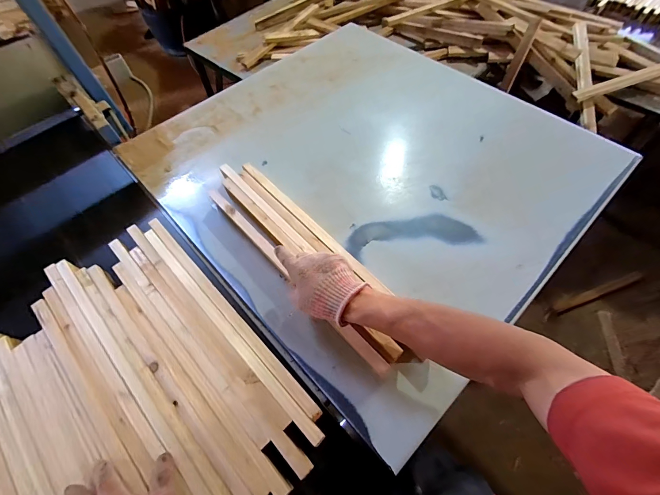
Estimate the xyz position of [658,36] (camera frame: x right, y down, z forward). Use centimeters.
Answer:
(150.4, -96.4, 144.3)

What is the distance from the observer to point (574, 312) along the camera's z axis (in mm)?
1486

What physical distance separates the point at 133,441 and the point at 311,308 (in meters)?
0.309

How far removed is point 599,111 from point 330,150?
1.164 meters

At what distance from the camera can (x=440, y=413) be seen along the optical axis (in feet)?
1.505

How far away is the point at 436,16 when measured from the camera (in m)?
1.397

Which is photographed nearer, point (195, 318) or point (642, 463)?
point (642, 463)

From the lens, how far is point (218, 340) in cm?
51.0

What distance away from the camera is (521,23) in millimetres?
1226

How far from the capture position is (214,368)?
0.489 meters

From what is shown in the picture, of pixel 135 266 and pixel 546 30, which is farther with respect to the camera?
pixel 546 30

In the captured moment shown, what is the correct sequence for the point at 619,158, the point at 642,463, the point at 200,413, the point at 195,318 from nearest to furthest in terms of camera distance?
the point at 642,463
the point at 200,413
the point at 195,318
the point at 619,158

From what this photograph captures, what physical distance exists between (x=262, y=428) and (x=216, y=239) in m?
0.359

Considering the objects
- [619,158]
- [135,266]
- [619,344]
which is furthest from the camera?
[619,344]

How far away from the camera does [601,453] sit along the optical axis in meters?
0.228

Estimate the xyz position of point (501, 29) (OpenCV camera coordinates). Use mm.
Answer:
(687, -871, 1263)

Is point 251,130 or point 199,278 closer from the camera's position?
point 199,278

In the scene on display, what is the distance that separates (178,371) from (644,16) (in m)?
2.350

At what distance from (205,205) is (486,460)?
138.6 centimetres

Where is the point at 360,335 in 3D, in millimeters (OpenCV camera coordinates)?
(48, 136, 488)

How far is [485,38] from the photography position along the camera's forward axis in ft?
4.228

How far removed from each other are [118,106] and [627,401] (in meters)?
1.202

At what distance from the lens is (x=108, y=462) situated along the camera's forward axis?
0.422 meters
